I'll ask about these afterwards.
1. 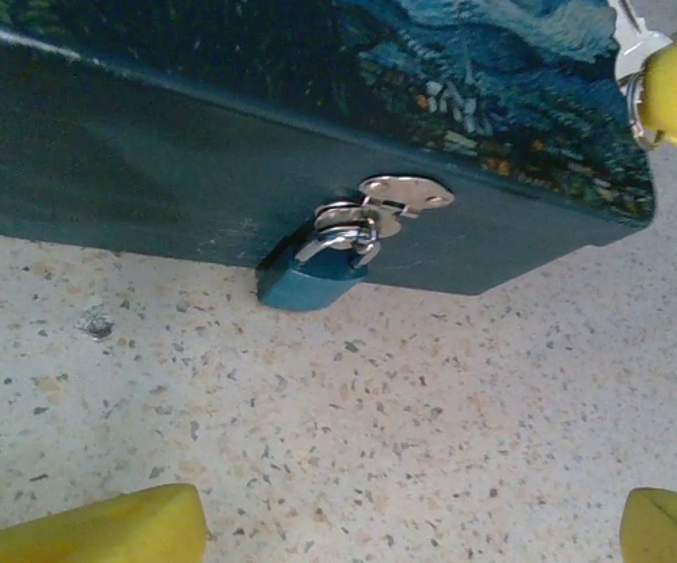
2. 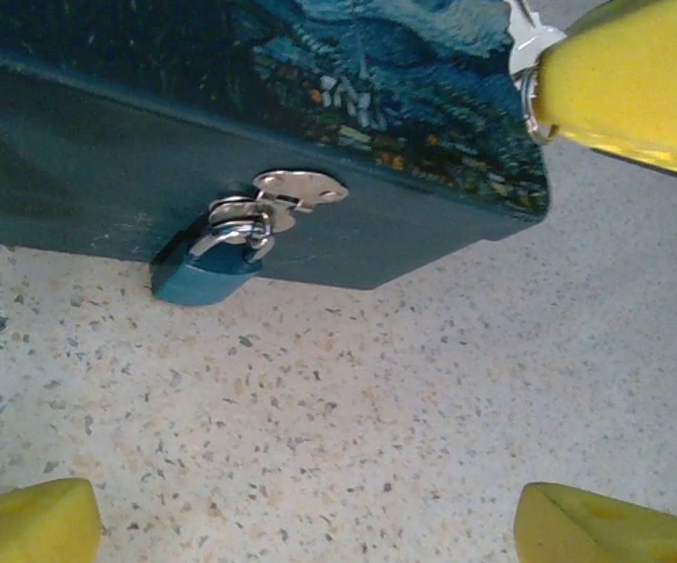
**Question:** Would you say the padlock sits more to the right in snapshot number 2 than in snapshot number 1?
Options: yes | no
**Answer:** no

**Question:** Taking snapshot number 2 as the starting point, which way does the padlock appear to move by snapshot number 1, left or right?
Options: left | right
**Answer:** right

